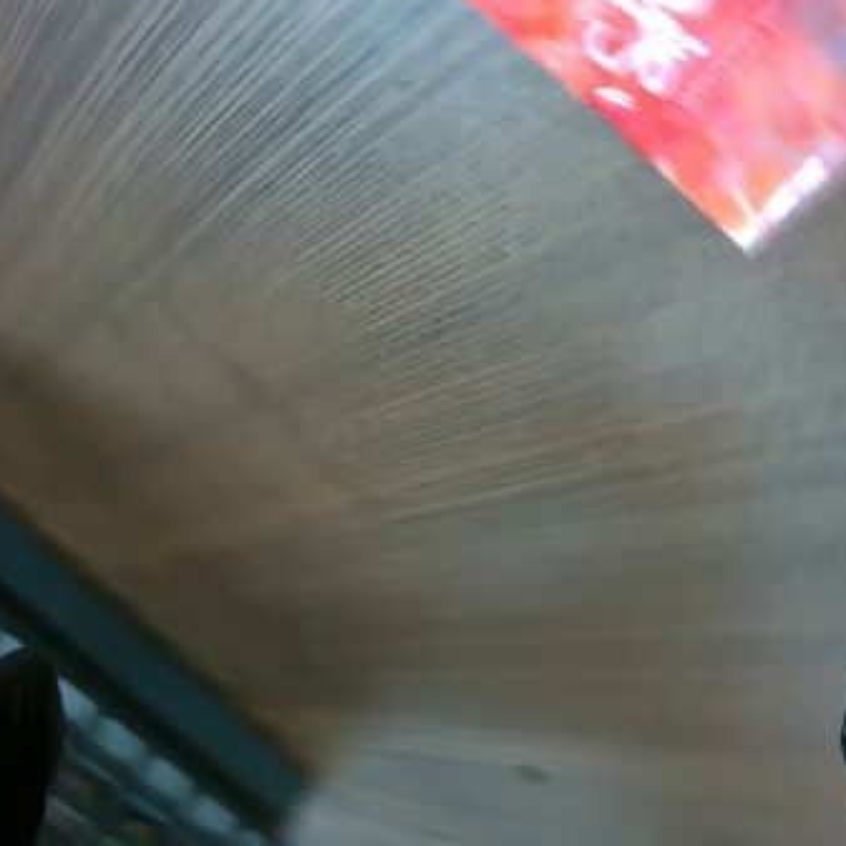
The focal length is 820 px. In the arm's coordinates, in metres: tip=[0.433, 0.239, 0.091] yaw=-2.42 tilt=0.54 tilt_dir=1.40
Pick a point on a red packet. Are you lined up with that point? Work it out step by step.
Red packet: pixel (754, 51)
Where the gripper would land: (669, 253)
Gap right in the image ≈ 0.010 m
Gap up in the image ≈ 0.052 m
Image right, in the arm's axes = (cos(yaw), sin(yaw)) = (cos(-2.42), sin(-2.42)) = (-0.751, -0.661)
Image up, in the arm's axes = (-sin(yaw), cos(yaw)) = (0.661, -0.751)
Move = gap right × image right + gap up × image up = 0.010 × (-0.751, -0.661) + 0.052 × (0.661, -0.751) = (0.027, -0.046) m
Goal = tip + move = (0.433, 0.239) + (0.027, -0.046) = (0.460, 0.193) m
Distance to move = √(0.027² + (-0.046)²) = 0.053 m
Lined up (within 0.02 m)? 0.053 ≥ 0.02, so no
